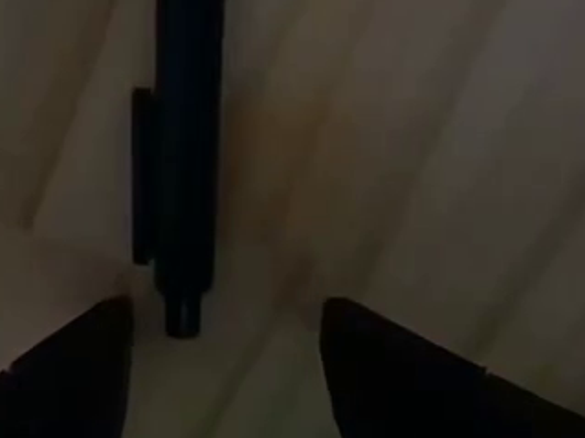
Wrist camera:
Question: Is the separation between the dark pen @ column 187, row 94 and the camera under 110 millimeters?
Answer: Yep

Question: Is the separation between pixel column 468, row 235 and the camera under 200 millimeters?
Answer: Yep

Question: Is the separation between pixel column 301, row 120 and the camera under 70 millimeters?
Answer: Nope

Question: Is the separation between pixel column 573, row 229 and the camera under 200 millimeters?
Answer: Yep

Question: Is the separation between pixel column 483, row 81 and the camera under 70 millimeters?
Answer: Nope

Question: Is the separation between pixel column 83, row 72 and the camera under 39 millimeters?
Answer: Nope

